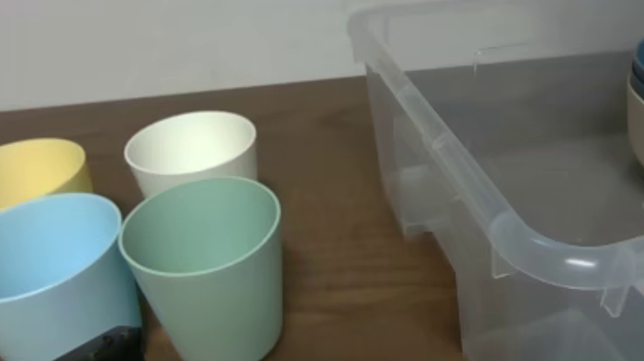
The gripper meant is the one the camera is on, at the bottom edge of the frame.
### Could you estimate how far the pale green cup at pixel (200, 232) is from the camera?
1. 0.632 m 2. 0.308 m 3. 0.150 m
2.

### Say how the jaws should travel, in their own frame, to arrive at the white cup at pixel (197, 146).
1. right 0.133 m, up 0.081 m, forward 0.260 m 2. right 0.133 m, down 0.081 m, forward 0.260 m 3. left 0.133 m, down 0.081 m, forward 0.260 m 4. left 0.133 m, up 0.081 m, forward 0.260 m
3.

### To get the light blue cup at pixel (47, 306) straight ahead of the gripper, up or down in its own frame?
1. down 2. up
1.

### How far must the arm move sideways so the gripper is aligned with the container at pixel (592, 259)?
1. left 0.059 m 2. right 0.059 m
2.

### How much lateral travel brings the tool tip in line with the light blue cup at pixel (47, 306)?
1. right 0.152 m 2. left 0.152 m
2.

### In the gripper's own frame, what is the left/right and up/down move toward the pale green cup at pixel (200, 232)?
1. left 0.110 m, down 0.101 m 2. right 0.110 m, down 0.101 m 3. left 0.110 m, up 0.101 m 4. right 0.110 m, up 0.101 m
1.

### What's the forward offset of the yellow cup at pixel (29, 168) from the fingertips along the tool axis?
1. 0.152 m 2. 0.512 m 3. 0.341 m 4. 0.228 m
4.

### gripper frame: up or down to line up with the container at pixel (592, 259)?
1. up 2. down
2.

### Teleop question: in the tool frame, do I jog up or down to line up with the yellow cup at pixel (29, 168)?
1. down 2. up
1.

